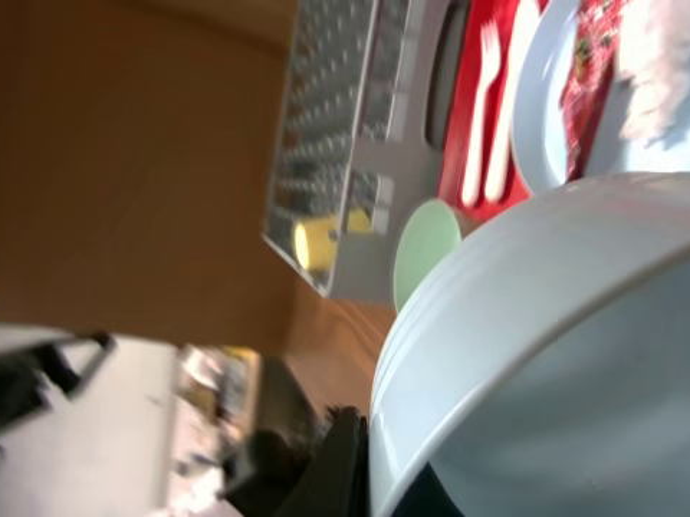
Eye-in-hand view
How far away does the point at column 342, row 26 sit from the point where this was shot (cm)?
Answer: 69.6 cm
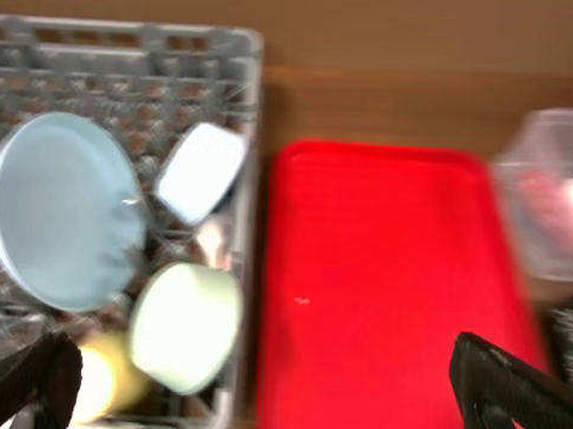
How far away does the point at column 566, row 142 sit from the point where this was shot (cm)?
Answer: 52.4 cm
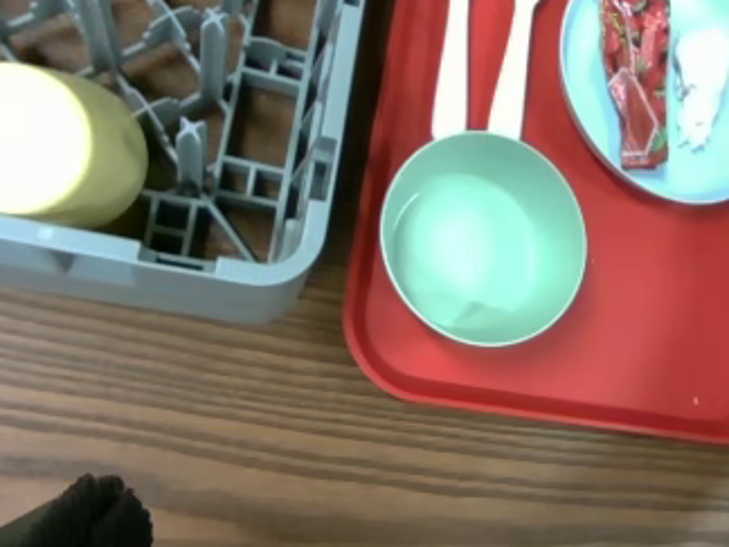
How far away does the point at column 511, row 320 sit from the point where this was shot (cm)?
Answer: 41.2 cm
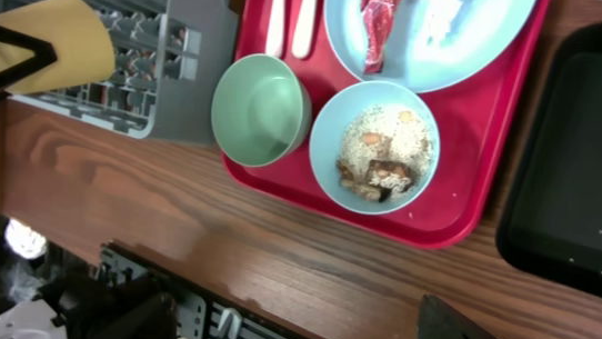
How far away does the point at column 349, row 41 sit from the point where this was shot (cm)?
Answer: 37.6 cm
